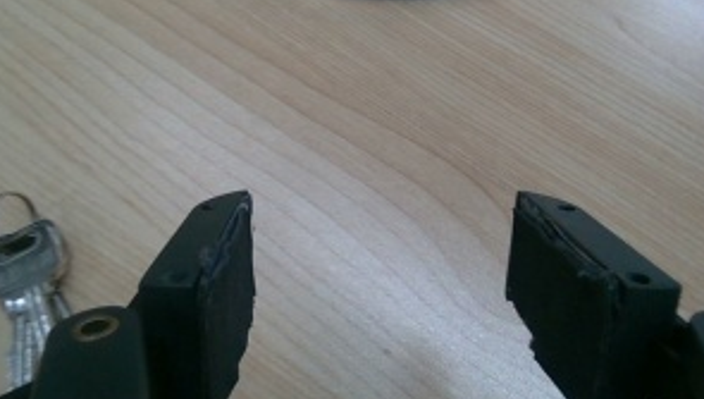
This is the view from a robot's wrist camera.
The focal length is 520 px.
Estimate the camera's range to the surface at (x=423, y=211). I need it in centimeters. 17.7 centimeters.
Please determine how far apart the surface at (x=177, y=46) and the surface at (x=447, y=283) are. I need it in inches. 5.5 inches.
